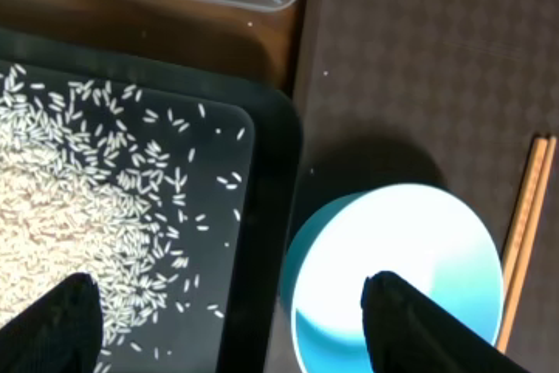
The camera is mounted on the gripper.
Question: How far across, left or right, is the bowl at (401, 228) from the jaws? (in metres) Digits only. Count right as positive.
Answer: +0.097

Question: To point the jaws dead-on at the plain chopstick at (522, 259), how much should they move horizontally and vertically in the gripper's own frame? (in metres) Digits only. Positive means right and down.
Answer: (+0.190, +0.149)

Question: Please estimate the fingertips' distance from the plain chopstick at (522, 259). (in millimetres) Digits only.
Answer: 301

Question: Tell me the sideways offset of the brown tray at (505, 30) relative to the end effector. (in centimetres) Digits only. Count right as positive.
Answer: +17.9

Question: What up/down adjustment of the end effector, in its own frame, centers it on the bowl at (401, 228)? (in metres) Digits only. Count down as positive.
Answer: +0.104

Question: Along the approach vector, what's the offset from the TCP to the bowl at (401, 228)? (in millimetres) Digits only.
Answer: 154

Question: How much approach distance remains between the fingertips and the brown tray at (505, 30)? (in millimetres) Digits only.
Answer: 245

